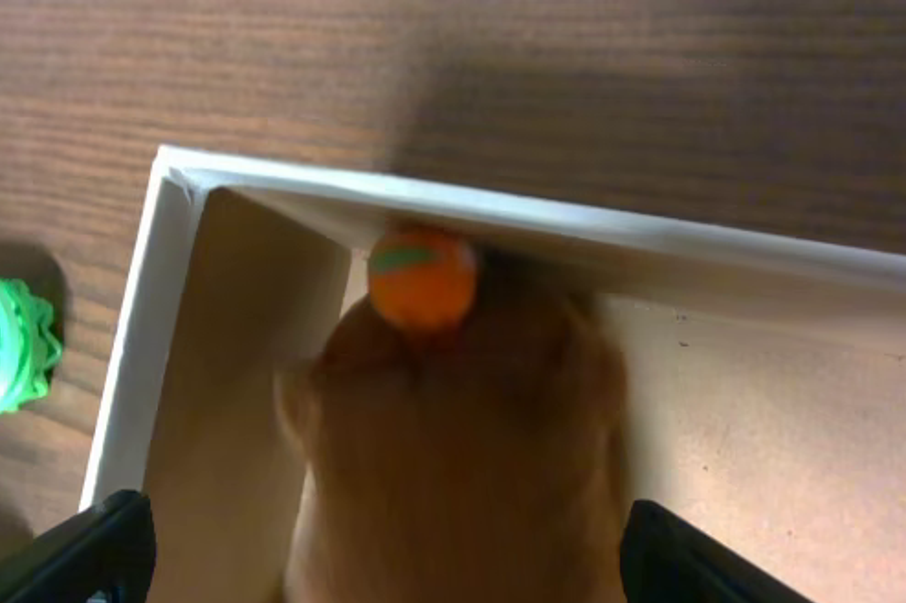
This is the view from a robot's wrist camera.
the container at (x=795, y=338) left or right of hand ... Right
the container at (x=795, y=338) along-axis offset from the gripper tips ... 7.4cm
